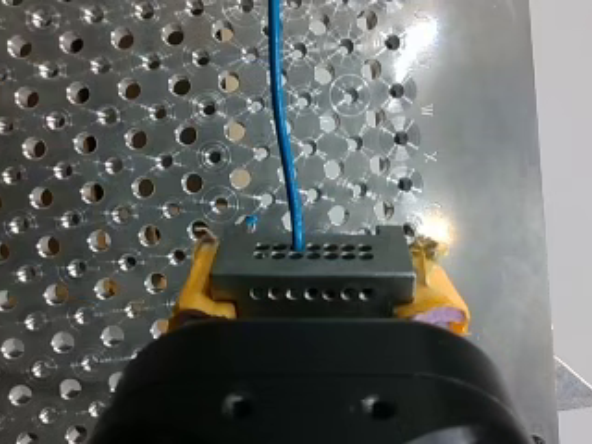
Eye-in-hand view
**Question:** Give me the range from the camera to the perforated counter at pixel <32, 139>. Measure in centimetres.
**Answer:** The perforated counter at pixel <32, 139> is at a depth of 22.8 centimetres.

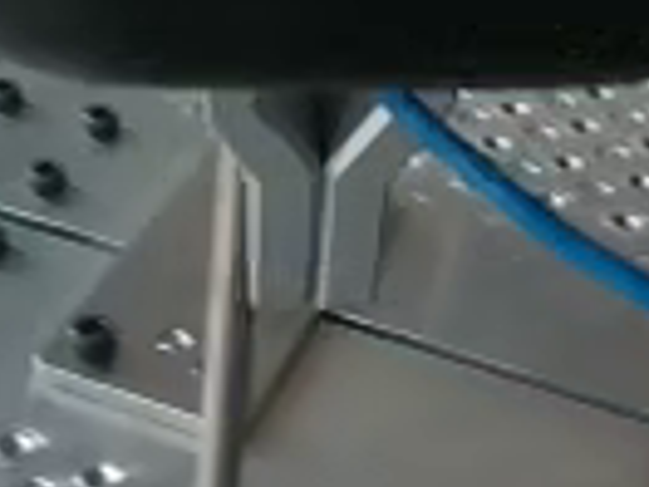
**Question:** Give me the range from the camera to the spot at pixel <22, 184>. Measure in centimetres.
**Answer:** The spot at pixel <22, 184> is at a depth of 38.5 centimetres.

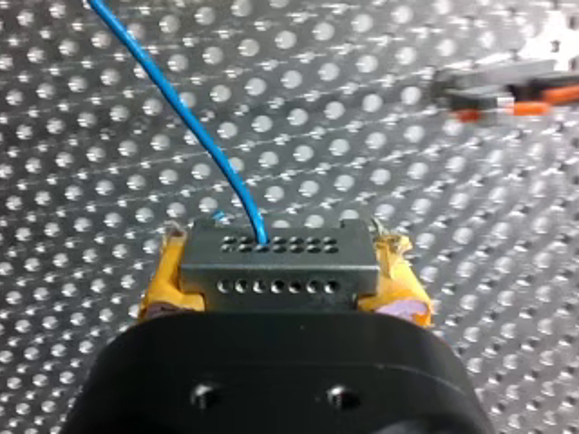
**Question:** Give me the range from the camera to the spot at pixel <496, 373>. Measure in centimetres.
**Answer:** The spot at pixel <496, 373> is at a depth of 32.6 centimetres.

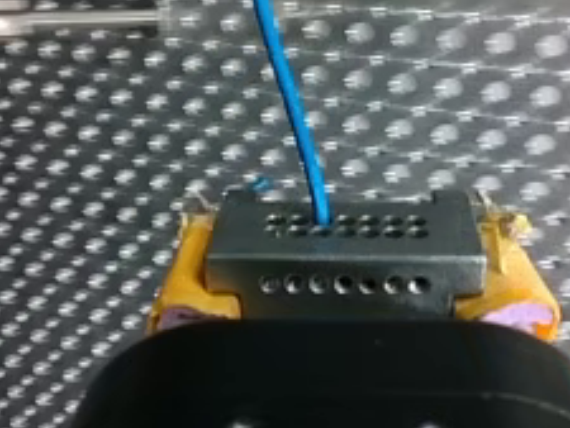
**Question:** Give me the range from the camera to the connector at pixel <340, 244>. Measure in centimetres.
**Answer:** The connector at pixel <340, 244> is at a depth of 11.8 centimetres.

